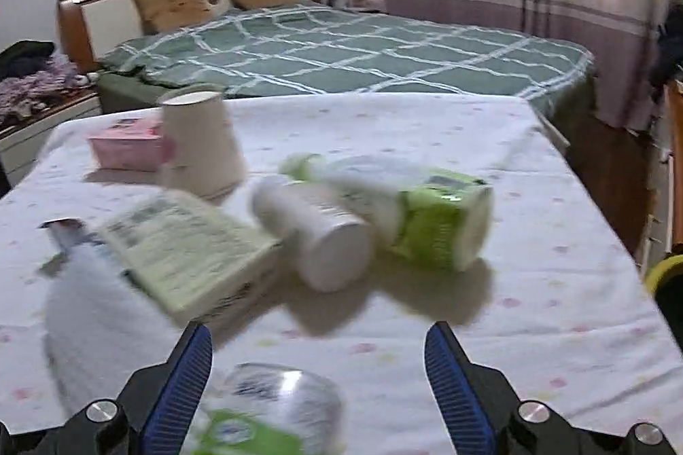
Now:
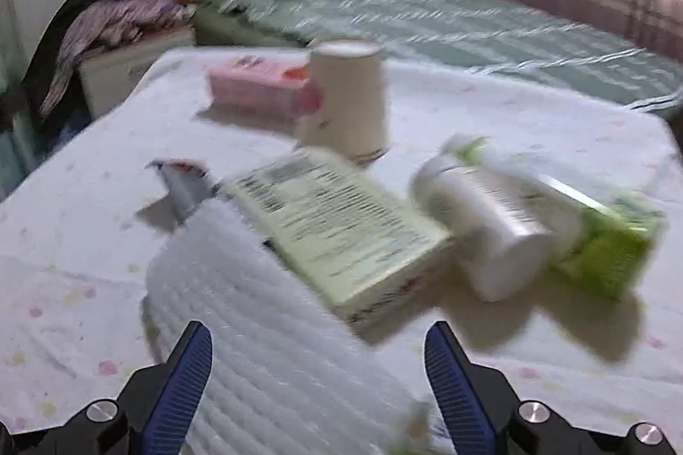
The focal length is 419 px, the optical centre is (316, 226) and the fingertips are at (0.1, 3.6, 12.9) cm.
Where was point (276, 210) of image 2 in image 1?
[135, 246]
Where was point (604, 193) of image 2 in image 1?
[425, 175]
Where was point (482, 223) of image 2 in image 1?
[298, 225]
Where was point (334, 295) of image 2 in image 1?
[173, 304]
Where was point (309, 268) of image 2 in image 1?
[156, 287]
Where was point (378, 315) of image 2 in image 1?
[224, 318]
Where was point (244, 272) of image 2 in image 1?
[105, 297]
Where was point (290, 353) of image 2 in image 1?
[138, 354]
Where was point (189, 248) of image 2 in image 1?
[69, 286]
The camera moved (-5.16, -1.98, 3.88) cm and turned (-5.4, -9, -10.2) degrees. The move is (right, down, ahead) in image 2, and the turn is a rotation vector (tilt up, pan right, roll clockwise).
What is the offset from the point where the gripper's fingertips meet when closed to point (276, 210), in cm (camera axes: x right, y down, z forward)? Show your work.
Same point in image 1: (135, 246)
Lens distortion: too large to triangulate
Depth ≈ 22.0 cm
Right of the camera = (x - centre x) × depth / focal length = (276 - 316) × 22.0 / 419 = -2.1 cm
Down from the camera = (y - centre y) × depth / focal length = (210 - 226) × 22.0 / 419 = -0.8 cm
Offset = (right, down, depth) - fingertips = (-2.1, -0.8, 22.0) - (0.1, 3.6, 12.9) = (-2.2, -4.4, 9.1) cm
Between the fingers? no
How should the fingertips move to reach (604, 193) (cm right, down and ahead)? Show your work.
Same point in image 1: (425, 175)
Lens distortion: too large to triangulate
Depth ≈ 18.9 cm
Right of the camera ≈ 15.7 cm
Down from the camera ≈ -1.8 cm
Offset = (right, down, depth) - fingertips = (15.7, -1.8, 18.9) - (0.1, 3.6, 12.9) = (15.6, -5.4, 6.0) cm
Between the fingers? no
